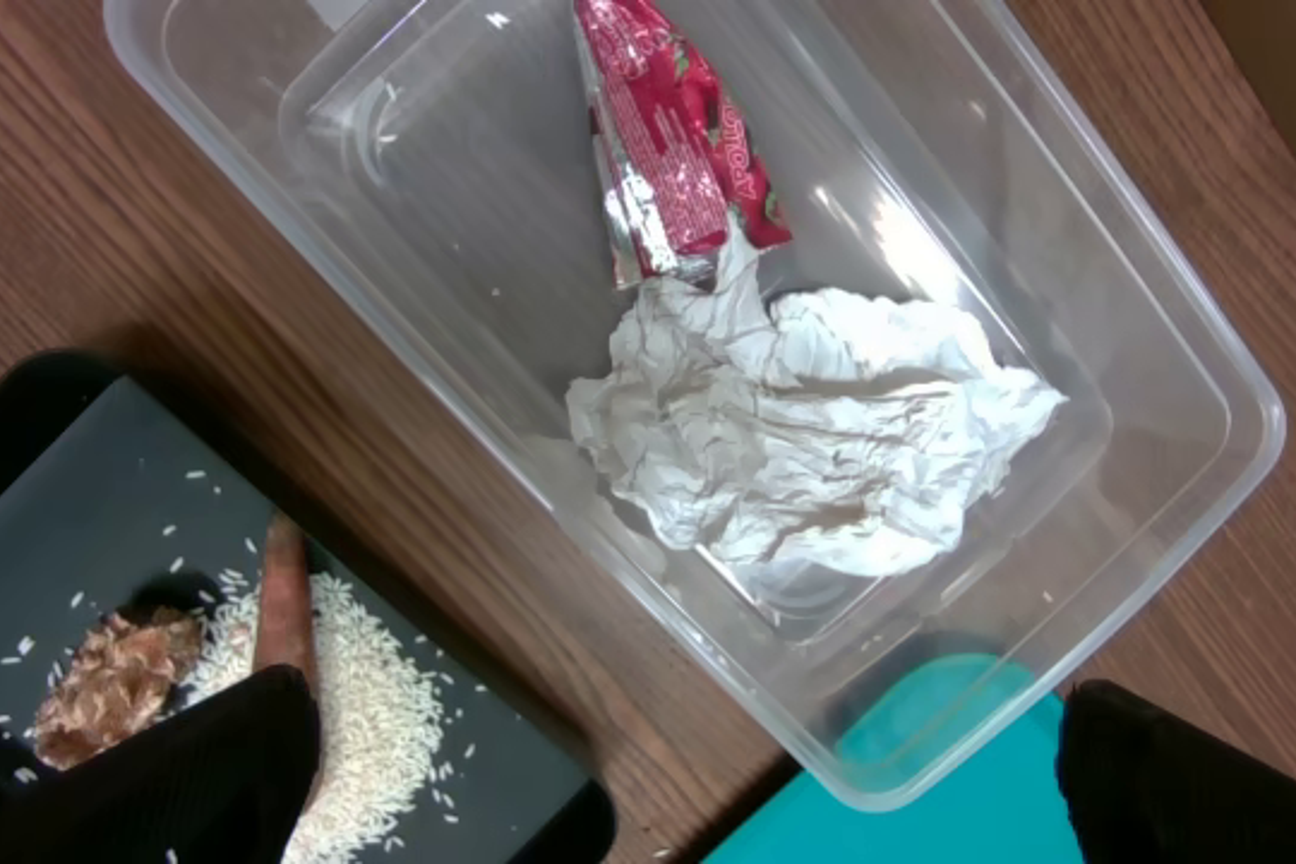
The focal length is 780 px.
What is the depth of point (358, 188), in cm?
29.1
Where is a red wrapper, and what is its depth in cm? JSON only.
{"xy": [680, 166], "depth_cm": 27.1}
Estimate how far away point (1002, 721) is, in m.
0.243
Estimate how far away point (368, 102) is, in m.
0.287
